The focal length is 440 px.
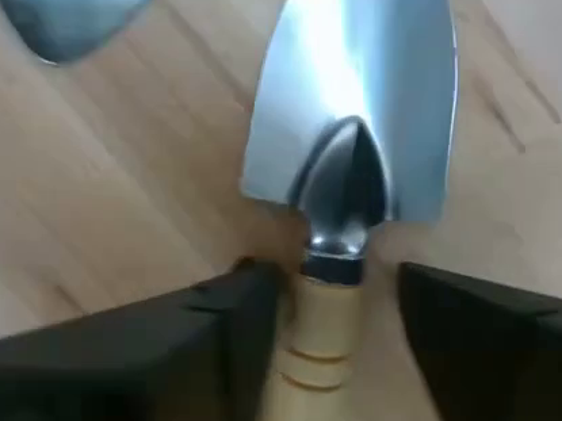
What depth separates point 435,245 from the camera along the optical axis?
9.7cm

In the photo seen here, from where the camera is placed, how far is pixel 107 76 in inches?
3.69

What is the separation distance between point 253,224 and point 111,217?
0.106 feet

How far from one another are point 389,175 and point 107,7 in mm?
67

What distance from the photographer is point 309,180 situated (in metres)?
0.09

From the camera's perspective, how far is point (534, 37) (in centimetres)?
8.7

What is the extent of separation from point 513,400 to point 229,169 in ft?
0.22

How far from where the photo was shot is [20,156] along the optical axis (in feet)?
0.32

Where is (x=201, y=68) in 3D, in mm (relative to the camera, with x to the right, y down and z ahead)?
(-17, -30, 92)

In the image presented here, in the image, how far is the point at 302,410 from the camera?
0.330 ft

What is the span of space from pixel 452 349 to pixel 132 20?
0.09 metres

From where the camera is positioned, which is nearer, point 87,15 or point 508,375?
point 508,375

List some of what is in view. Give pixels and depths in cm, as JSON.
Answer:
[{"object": "silver blade", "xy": [359, 96], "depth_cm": 8.8}]

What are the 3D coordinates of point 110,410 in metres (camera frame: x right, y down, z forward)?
(-0.014, 0.017, 0.037)

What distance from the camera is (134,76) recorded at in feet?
0.31

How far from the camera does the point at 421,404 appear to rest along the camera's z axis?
10.7 cm

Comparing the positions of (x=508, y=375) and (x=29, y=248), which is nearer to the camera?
(x=508, y=375)
